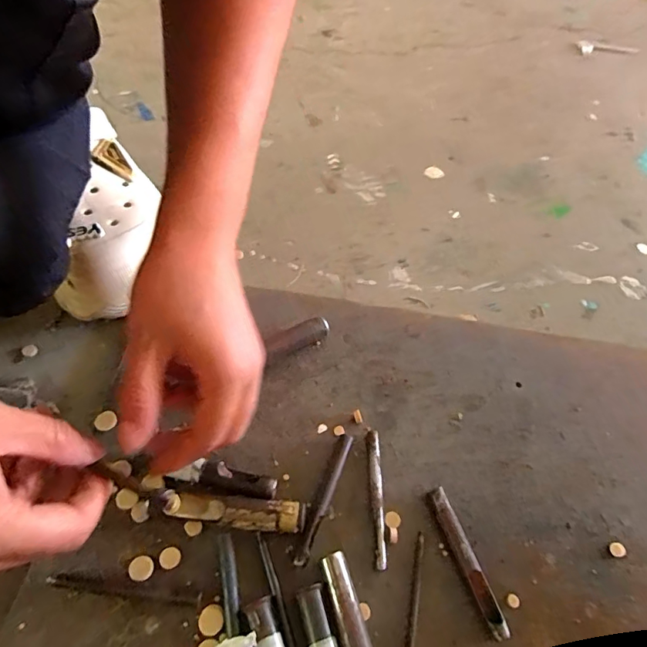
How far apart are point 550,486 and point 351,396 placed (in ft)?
0.484

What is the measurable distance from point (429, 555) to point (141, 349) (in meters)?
0.209

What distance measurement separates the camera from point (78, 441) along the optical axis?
235 mm

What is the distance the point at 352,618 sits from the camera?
10.15 inches

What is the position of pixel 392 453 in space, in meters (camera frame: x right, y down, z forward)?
(0.047, 0.089, 0.325)

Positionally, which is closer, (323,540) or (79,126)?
(323,540)

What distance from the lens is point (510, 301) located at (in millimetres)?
419

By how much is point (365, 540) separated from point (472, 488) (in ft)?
0.263

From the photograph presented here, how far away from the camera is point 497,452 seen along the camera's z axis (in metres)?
0.332

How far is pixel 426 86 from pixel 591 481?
500 mm

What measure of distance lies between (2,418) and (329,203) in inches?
13.47

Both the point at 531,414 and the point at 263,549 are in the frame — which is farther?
the point at 531,414

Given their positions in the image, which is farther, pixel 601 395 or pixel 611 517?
pixel 601 395

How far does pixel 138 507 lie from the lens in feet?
0.967

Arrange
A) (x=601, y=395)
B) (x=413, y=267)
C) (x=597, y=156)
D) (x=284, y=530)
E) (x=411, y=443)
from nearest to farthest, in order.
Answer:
(x=284, y=530)
(x=411, y=443)
(x=601, y=395)
(x=413, y=267)
(x=597, y=156)

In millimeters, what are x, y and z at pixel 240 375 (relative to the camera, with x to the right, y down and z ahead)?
(-43, 27, 248)

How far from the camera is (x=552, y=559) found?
29.2cm

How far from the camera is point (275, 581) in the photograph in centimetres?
27.5

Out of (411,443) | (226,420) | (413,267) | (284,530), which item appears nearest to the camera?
(226,420)

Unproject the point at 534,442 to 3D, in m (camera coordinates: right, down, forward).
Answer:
(0.150, 0.085, 0.337)

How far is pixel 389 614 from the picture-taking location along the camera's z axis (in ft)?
0.893

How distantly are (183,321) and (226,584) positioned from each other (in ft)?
0.504

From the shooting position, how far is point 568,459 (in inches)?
13.12
